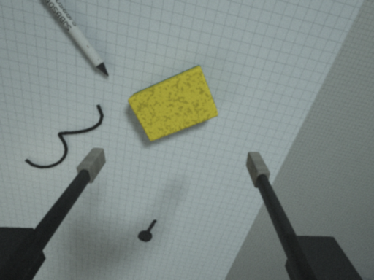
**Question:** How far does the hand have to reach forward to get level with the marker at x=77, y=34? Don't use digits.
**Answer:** one hundred fourteen millimetres

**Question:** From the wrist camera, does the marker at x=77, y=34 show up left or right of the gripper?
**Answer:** left

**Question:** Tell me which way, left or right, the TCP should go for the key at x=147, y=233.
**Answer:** left

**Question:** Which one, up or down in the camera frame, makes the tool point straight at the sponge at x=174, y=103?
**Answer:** up

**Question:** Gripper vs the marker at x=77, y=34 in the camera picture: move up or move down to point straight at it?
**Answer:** up

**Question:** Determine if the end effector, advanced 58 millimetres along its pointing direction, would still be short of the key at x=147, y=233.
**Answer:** yes

